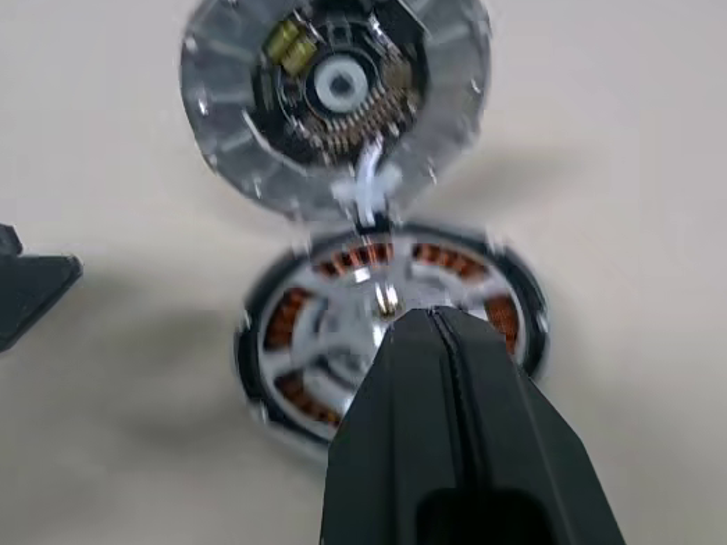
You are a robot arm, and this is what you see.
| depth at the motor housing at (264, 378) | 159 millimeters. |
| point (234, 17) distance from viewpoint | 143 millimeters. |
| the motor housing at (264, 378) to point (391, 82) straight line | 97 millimeters. |
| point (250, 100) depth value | 160 millimeters. |
